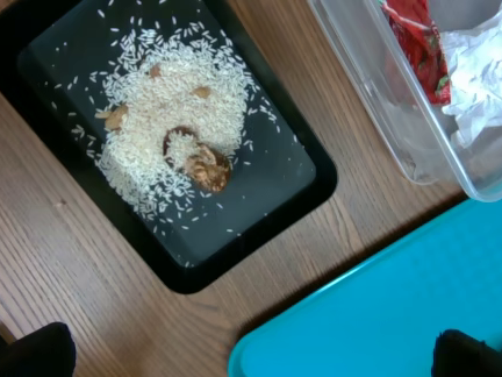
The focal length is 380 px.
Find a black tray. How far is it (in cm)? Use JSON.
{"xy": [281, 186], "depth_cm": 36.6}
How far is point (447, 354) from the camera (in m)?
0.09
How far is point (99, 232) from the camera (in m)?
0.36
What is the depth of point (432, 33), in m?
0.30
